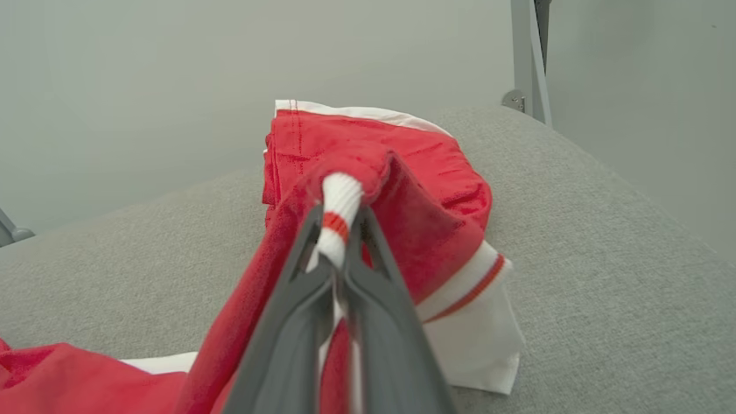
Question: What's the z-distance of point <169, 355> from the camera in millimetres?
Answer: 241

Question: Along the viewing direction, how far away is point <12, 355> in millimetres?
Answer: 235

Question: Roughly how far is point <99, 231> from point <290, 141> in the actual scene in millimetres?
Answer: 233

